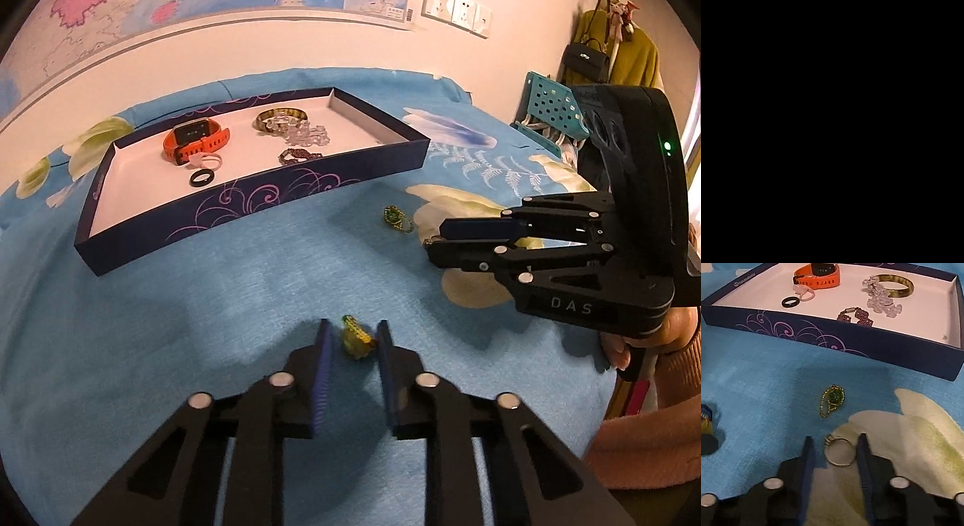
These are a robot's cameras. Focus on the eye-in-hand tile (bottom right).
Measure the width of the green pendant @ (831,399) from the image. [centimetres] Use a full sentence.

To fit around the green pendant @ (831,399), the fingers should spread 1.5 cm.

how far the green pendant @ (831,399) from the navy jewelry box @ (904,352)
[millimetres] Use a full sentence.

The estimated distance from the navy jewelry box @ (904,352) to the green pendant @ (831,399) is 65 mm.

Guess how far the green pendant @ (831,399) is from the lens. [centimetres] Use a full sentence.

The green pendant @ (831,399) sits 14.8 cm from the camera.

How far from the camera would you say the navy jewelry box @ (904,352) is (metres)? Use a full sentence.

The camera is separated from the navy jewelry box @ (904,352) by 0.155 m.

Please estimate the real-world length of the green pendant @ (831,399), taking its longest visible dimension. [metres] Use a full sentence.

The longest measurement of the green pendant @ (831,399) is around 0.023 m.

